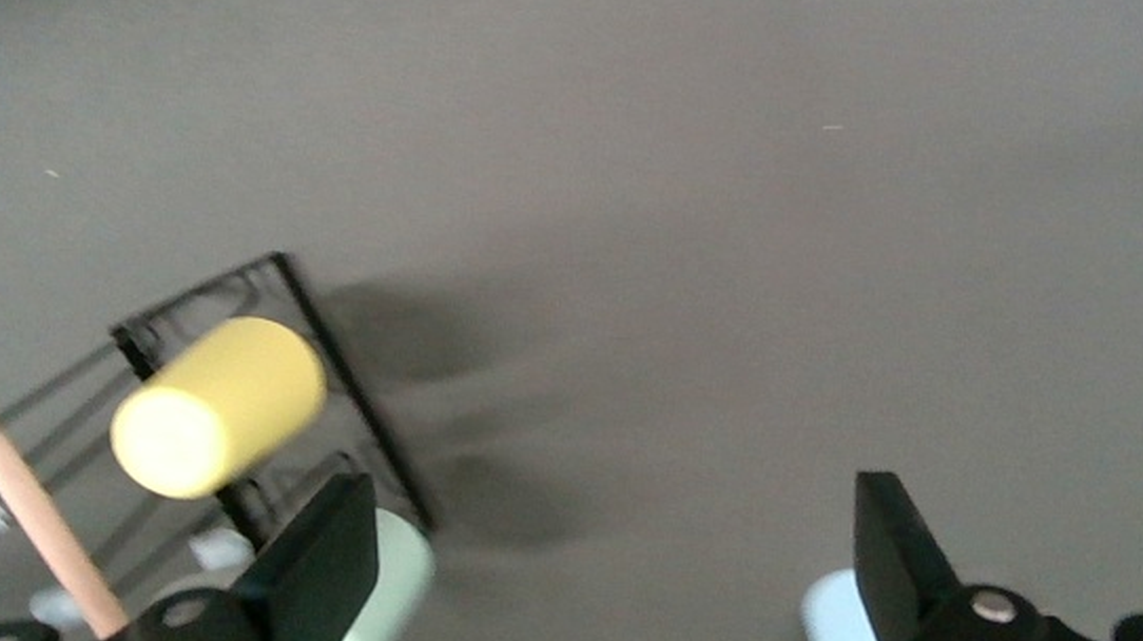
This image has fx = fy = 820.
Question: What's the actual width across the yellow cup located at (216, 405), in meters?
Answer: 0.069 m wide.

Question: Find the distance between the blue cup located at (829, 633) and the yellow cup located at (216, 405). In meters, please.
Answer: Close to 0.411 m.

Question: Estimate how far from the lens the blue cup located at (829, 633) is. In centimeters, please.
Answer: 54.7 cm, roughly.

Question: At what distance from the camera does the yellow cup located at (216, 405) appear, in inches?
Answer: Roughly 15.9 in.

